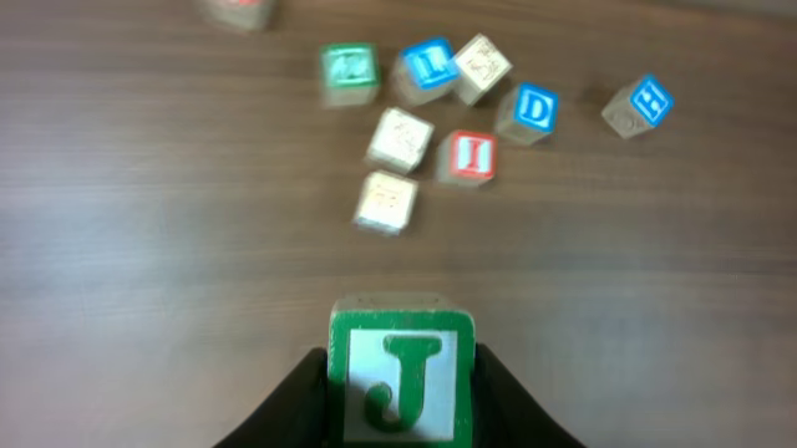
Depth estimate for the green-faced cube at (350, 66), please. 10.5 inches
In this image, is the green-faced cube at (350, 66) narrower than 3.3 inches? Yes
